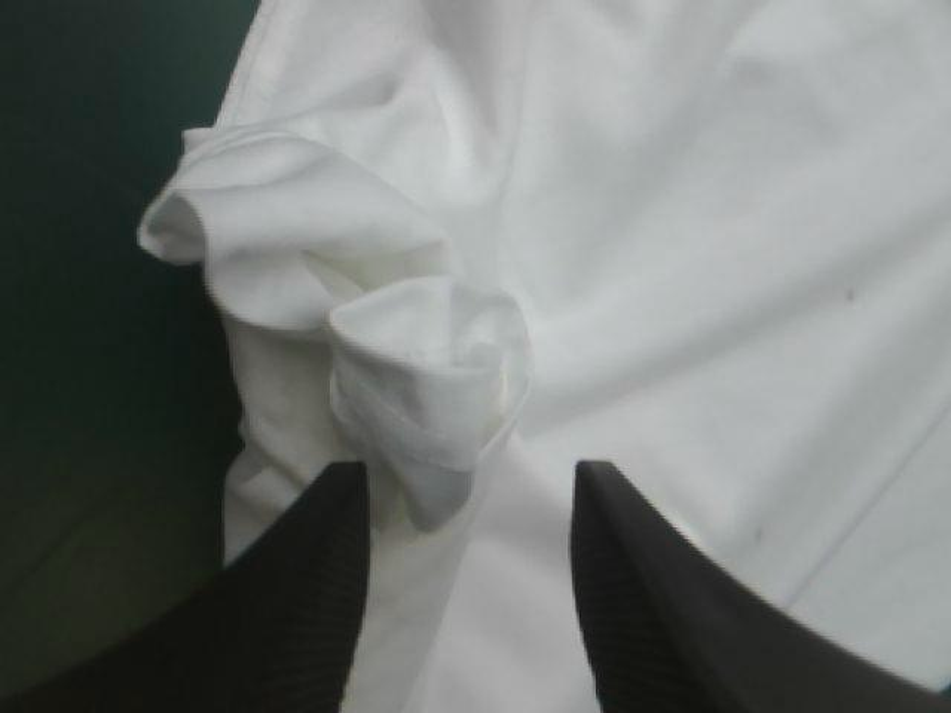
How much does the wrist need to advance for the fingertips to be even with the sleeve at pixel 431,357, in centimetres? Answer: Roughly 1.7 centimetres.
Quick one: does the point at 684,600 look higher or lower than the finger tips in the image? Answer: Lower.
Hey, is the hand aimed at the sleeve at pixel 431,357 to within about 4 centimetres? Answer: Yes.
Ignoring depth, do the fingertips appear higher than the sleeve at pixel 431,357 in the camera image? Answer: No.
